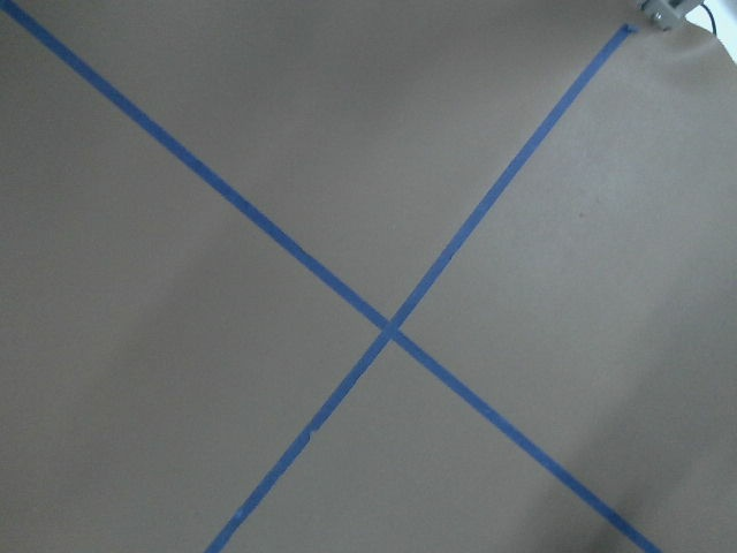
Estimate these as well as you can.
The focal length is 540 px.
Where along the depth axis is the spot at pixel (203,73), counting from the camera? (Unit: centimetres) around 43.0 cm
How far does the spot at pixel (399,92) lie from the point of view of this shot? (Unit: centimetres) around 45.4 cm
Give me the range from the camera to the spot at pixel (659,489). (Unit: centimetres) around 47.5 cm
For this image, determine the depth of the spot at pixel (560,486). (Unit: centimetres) around 46.0 cm
